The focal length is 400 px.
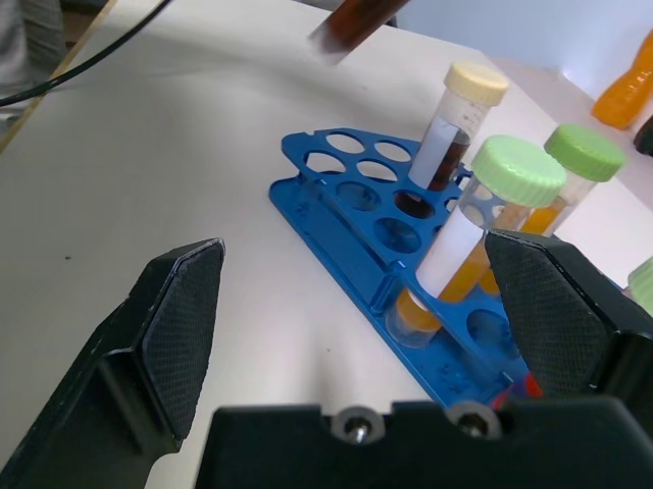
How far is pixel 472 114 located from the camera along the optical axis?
22.7 centimetres

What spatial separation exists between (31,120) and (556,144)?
1.050 feet

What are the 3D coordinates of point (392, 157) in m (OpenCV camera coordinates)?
(0.062, -0.077, 0.359)

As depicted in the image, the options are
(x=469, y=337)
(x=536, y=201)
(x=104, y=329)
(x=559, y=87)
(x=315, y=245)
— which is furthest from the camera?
(x=559, y=87)

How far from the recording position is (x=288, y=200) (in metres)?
0.274

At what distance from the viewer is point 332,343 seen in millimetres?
208

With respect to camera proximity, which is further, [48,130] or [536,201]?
[48,130]

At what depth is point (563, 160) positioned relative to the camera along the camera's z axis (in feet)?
0.631

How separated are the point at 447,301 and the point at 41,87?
320 mm

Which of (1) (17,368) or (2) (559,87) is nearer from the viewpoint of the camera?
(1) (17,368)

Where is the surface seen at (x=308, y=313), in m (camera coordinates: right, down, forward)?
(-0.008, 0.037, 0.217)

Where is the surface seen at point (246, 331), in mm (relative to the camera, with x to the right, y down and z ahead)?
(-38, 43, 198)

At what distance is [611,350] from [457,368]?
15.6 cm

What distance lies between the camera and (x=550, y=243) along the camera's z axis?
0.081m

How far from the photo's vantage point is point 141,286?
0.234 ft

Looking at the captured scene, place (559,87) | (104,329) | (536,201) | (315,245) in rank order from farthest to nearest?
(559,87)
(315,245)
(536,201)
(104,329)

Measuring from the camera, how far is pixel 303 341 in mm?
204

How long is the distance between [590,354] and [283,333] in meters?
0.155

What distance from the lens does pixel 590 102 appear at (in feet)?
2.322

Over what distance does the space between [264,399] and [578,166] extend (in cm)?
18.0

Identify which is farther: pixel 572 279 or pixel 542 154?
pixel 542 154

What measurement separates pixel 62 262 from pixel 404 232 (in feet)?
0.587

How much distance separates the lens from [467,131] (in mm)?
234
